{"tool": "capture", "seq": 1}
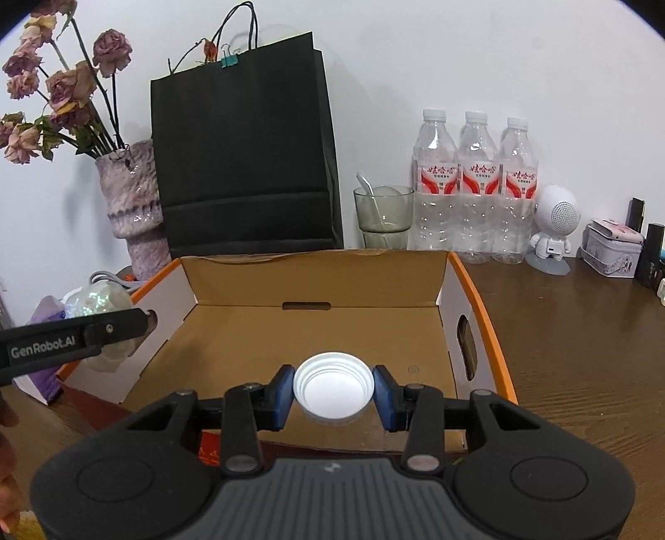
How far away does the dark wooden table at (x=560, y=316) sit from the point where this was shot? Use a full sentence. The estimated depth of the dark wooden table at (x=560, y=316) from the camera is 30.8 cm.
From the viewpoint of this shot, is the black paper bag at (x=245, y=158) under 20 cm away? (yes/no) No.
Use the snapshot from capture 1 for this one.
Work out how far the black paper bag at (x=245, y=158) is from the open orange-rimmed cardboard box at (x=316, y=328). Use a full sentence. The black paper bag at (x=245, y=158) and the open orange-rimmed cardboard box at (x=316, y=328) sit about 23.2 cm from each other.
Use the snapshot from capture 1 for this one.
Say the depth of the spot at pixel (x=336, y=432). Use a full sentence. The distance between the lens and the spot at pixel (x=336, y=432) is 21.6 cm.
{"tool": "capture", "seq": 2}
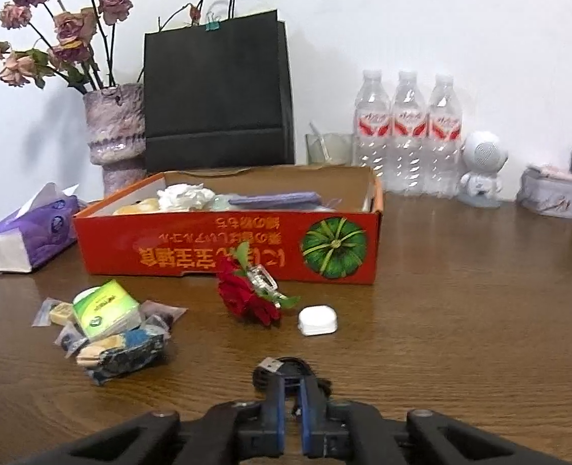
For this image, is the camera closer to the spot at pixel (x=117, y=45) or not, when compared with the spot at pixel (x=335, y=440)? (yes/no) No.
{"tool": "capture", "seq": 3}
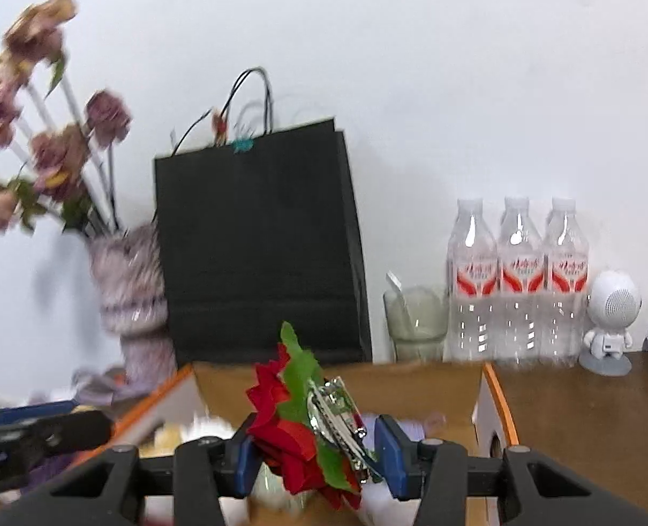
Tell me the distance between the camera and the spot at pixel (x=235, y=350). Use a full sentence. Measured from the camera, the spot at pixel (x=235, y=350) is 49.5 cm away.
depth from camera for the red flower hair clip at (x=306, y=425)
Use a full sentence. Looking through the camera, the red flower hair clip at (x=306, y=425) is about 11.3 cm away.
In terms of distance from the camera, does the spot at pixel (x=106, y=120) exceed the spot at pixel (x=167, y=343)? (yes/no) No.
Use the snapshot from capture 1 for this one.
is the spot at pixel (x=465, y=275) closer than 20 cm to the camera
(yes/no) No.
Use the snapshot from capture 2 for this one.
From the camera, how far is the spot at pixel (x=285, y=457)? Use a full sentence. The z-distance from the camera to the spot at pixel (x=285, y=457) is 17.0 cm.
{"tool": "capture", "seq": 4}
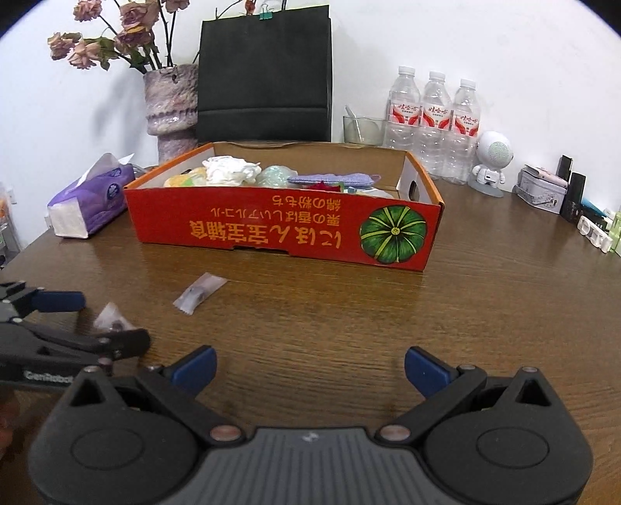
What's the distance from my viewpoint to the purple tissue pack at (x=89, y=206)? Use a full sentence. The purple tissue pack at (x=89, y=206) sits 30.9 cm from the camera.
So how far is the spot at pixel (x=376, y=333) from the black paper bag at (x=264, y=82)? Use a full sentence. The estimated distance from the black paper bag at (x=264, y=82) to the spot at pixel (x=376, y=333) is 47.0 cm.
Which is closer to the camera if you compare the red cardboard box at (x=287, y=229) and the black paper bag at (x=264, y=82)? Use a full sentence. From the camera's viewpoint, the closer of the red cardboard box at (x=287, y=229) and the black paper bag at (x=264, y=82) is the red cardboard box.
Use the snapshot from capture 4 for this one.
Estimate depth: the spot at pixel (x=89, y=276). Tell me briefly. The depth of the spot at pixel (x=89, y=276) is 25.4 cm.
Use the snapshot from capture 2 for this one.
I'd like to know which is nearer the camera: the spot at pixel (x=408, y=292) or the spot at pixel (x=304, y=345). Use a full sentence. Between the spot at pixel (x=408, y=292) and the spot at pixel (x=304, y=345), the one more in the foreground is the spot at pixel (x=304, y=345).
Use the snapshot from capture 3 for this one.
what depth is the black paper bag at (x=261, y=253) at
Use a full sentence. The camera depth at the black paper bag at (x=261, y=253) is 46.9 cm.
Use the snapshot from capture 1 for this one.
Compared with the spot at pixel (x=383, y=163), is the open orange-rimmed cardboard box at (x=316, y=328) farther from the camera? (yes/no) No.
